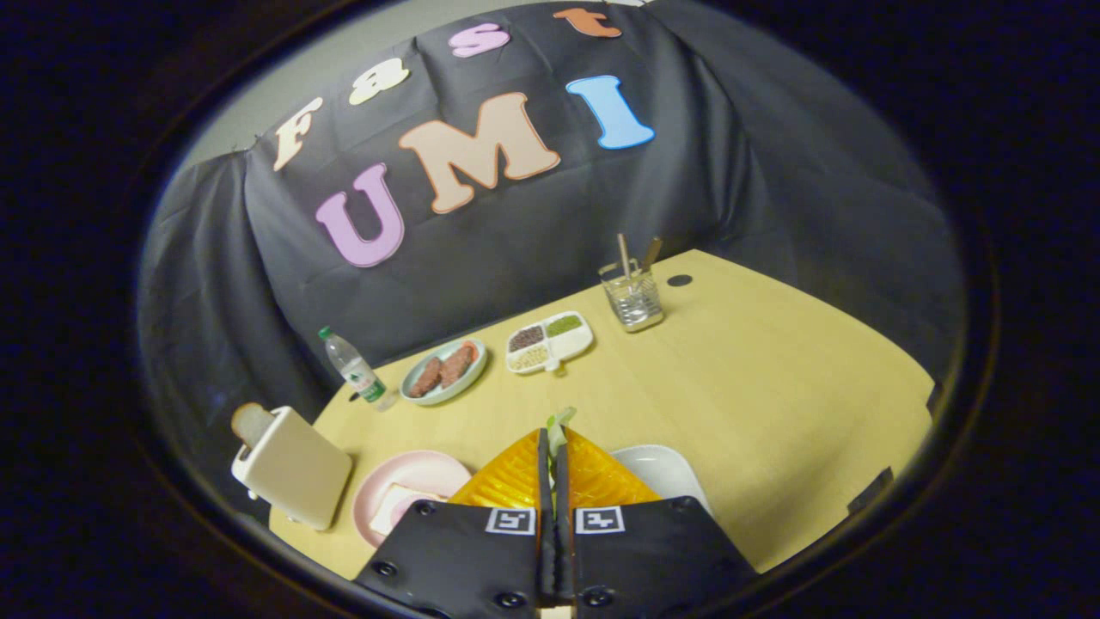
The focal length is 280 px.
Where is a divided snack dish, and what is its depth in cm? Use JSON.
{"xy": [536, 349], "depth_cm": 49.9}
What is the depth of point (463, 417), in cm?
41.0
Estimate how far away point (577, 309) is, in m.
0.647
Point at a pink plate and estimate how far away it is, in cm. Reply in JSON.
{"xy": [430, 471], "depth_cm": 28.4}
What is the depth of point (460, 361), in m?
0.545
